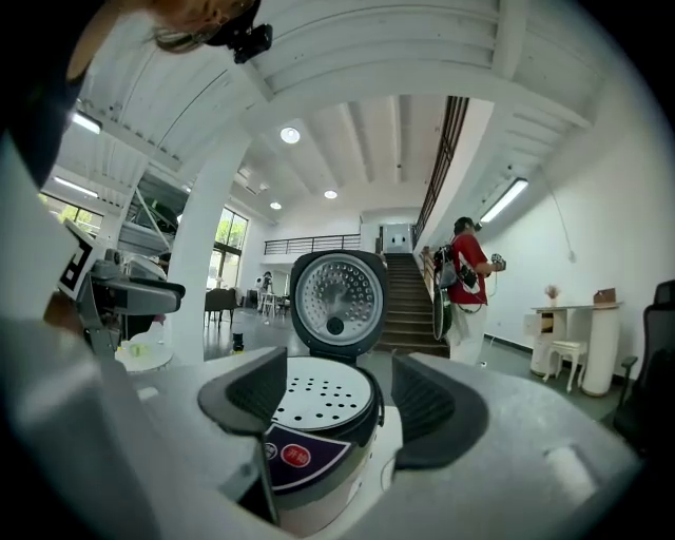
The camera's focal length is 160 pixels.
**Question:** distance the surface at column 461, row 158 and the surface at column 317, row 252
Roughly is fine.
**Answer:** 2.4 metres

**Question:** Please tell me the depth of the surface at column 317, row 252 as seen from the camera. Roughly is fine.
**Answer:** 0.4 metres

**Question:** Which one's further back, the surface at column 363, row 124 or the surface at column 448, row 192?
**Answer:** The surface at column 363, row 124

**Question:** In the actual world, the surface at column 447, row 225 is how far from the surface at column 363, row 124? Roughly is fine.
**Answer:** 4.0 metres

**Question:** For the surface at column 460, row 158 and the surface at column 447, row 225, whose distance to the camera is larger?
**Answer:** The surface at column 447, row 225

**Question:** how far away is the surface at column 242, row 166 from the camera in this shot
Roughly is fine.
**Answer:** 4.8 metres

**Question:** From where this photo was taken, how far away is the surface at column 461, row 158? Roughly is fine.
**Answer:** 1.5 metres

